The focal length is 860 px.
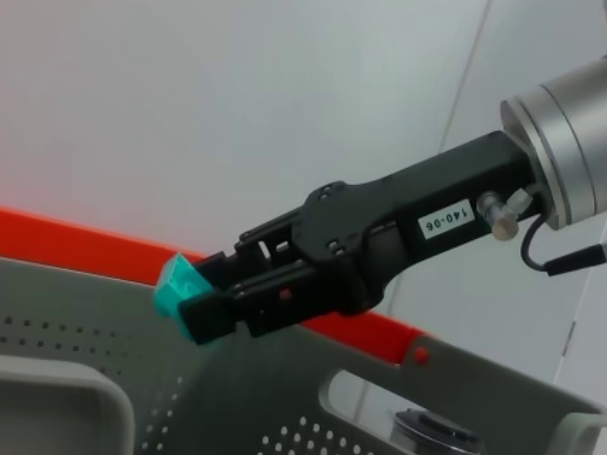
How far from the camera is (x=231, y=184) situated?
1.764 feet

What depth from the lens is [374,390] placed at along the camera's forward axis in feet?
2.249

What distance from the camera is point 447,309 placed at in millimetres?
759

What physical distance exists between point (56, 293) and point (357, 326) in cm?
16.8

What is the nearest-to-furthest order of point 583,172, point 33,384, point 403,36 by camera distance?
point 33,384
point 583,172
point 403,36

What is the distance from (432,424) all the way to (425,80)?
0.256 m

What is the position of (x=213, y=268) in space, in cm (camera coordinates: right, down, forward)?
(-4.2, 1.9, 40.6)

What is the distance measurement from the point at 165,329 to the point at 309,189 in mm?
151

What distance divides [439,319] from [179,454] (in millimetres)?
313

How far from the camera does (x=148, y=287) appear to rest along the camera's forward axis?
0.484m

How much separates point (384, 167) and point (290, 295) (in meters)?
0.285

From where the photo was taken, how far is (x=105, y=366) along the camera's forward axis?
476 mm

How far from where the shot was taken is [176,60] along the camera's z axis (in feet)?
1.597

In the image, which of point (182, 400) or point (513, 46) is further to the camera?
point (513, 46)

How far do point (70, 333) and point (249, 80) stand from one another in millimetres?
185

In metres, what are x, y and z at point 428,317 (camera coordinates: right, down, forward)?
(0.107, 0.077, 0.739)

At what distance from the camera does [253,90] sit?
20.98 inches

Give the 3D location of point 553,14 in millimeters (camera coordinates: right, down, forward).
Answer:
(221, -188, 766)

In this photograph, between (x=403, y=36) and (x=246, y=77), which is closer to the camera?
(x=246, y=77)

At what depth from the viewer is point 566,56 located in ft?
2.638

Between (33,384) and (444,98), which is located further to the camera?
(444,98)

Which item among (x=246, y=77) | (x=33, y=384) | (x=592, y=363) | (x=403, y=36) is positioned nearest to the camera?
(x=33, y=384)

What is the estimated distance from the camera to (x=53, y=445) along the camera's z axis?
0.175 meters
